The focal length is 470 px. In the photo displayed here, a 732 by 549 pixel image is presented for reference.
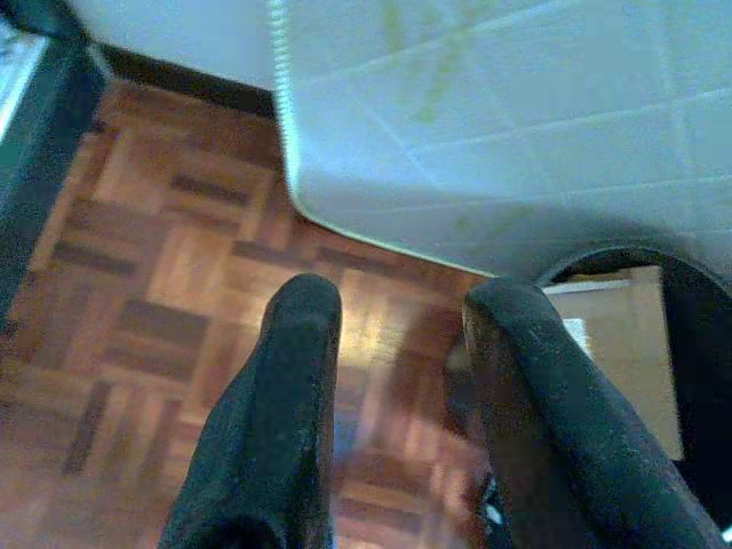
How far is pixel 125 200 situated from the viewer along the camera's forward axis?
70.1cm

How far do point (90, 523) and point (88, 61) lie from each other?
2.121 ft

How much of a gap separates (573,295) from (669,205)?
0.174 meters

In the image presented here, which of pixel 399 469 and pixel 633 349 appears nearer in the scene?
pixel 633 349

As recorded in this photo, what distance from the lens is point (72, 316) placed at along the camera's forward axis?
654 mm

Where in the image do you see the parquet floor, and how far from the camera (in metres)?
(150, 276), 0.682 metres

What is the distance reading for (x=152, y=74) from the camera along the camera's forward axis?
718 millimetres

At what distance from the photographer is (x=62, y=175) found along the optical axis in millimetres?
687

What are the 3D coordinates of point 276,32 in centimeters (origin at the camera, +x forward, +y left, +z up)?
(31.2, 6.5, 16.2)

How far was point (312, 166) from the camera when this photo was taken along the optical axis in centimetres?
50.1

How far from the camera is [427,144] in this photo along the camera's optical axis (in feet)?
1.326

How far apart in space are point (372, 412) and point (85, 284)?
17.97 inches

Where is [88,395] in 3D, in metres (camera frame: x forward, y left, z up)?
(0.633, 0.389, -0.168)

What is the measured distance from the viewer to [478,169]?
425 mm

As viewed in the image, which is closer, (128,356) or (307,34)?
(307,34)

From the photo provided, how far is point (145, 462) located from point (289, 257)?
34.5cm

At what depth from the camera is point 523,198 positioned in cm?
45.6
